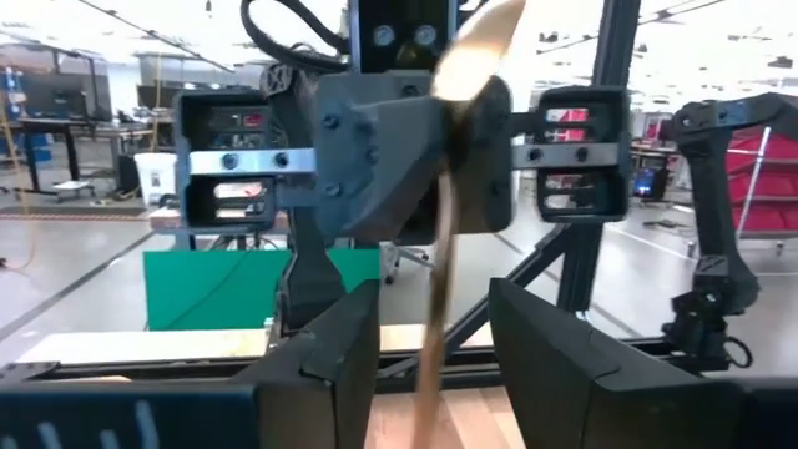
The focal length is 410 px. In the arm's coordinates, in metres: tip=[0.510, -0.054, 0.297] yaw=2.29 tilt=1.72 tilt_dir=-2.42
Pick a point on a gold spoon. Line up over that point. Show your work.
Gold spoon: at (471, 57)
Spot straight below the gripper: (439, 298)
Gap right in the picture ≈ 0.003 m
Gap up in the picture ≈ -0.009 m (measured in the arm's xy plane; from this camera angle, the point appears above the landing spot)
Picture right, in the arm's axes = (cos(yaw), sin(yaw)) = (cos(2.29), sin(2.29)) = (-0.659, 0.752)
Picture up, in the arm's axes = (-sin(yaw), cos(yaw)) = (-0.752, -0.659)
Move = gap right · picture right + gap up · picture up = 0.003 · (-0.659, 0.752) + (-0.009) · (-0.752, -0.659) = (0.005, 0.008) m
Target = tip + move = (0.510, -0.054) + (0.005, 0.008) = (0.515, -0.046) m
Length of the move = √(0.005² + 0.008²) = 0.009 m
Lined up before moving (within 0.02 m)? 0.009 < 0.02, so yes
